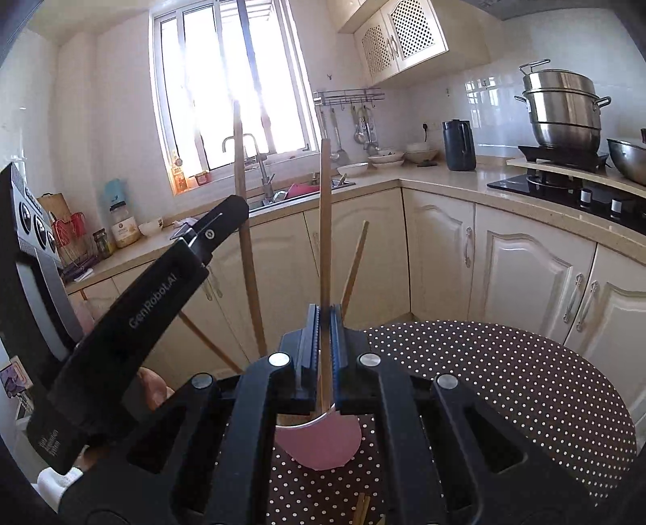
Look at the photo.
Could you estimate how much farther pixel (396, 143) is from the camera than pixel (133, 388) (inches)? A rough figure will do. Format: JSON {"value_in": 56}
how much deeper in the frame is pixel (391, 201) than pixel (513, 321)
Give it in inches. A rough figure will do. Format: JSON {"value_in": 17}
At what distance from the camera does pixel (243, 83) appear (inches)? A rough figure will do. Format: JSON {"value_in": 48}
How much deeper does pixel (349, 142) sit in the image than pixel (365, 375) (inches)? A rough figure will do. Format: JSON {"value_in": 53}
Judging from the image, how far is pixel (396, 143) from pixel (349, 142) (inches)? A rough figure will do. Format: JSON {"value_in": 13}
